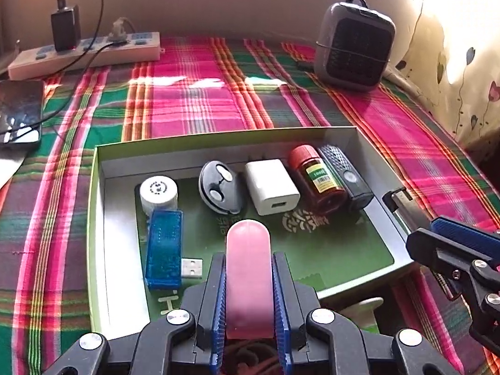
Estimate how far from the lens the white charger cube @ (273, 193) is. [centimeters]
Approximately 20.7 cm.

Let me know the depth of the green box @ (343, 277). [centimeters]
Its depth is about 18.9 cm.

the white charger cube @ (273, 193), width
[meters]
0.034 m or so.

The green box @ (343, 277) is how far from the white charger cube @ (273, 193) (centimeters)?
Best guess: 8.0 cm.

